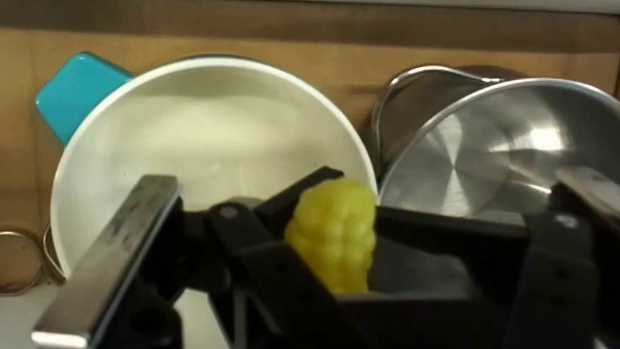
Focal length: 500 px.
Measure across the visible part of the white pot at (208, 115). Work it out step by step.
Real size ~ 11.0 cm
Opposite edges: (53, 187), (338, 109)
Size in the image = sqrt((338 - 53)**2 + (187 - 109)**2) = 295 px
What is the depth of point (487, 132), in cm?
25.1
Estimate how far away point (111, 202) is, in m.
0.234
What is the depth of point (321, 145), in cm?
22.5
